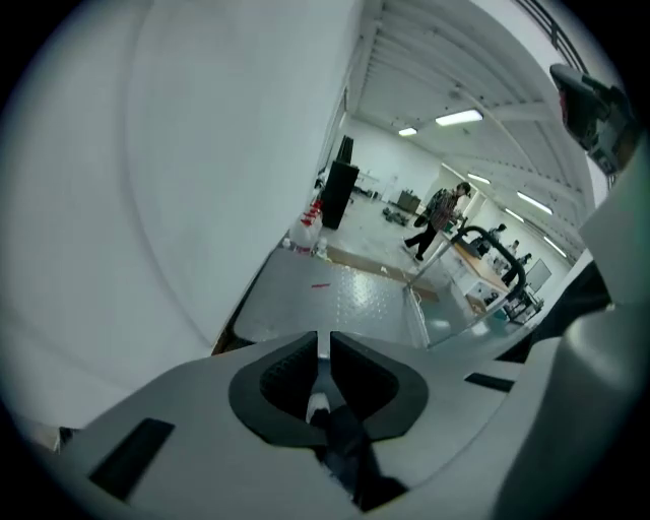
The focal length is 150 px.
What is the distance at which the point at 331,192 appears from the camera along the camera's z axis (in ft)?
7.140

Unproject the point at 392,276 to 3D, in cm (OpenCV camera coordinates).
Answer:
(83.9, 20.1, 179.6)

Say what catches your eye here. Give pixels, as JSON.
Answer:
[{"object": "person", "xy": [443, 208]}]

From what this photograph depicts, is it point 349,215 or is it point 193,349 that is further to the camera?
point 349,215

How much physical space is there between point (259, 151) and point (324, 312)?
2.594 feet

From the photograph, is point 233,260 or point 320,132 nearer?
point 233,260

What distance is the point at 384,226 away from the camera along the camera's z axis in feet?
11.351

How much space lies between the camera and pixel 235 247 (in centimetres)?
58.3

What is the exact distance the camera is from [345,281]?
3.218ft

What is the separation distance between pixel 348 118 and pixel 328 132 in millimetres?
4057

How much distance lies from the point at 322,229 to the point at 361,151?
4.052 meters

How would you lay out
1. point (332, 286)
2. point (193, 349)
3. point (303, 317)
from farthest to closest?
point (332, 286) > point (303, 317) > point (193, 349)

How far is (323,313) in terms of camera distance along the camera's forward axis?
30.29 inches

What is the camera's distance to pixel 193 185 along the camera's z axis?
0.953 feet

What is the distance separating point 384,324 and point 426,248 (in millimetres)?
2496

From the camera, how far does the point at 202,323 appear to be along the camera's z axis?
17.79 inches

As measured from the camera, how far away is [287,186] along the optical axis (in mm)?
975

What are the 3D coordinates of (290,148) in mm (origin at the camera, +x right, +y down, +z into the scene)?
(-196, -656, 772)
